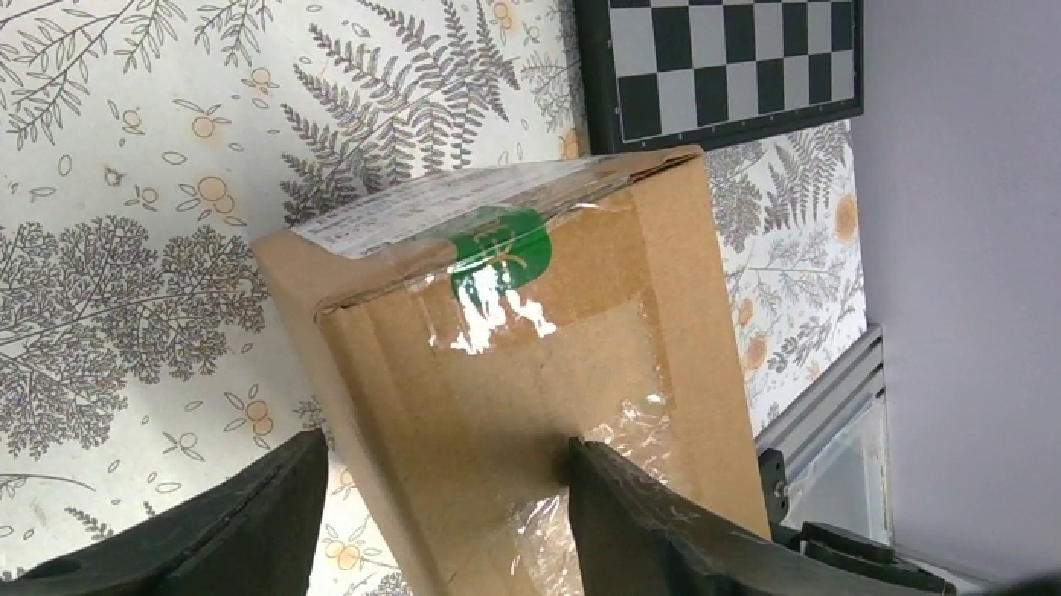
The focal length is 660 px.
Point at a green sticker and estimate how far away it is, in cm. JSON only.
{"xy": [505, 250], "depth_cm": 13.3}
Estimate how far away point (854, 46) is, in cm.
51.9
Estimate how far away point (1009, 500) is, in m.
0.65
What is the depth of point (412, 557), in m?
0.15
